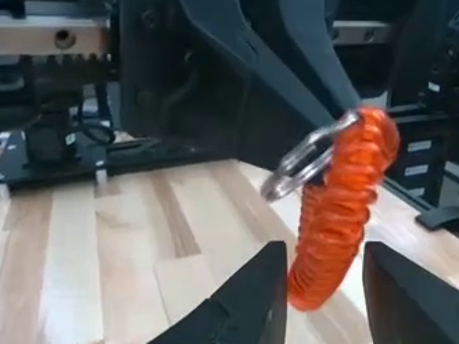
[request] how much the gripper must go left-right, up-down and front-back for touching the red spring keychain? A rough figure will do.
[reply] 1mm right, 16mm up, 3mm back
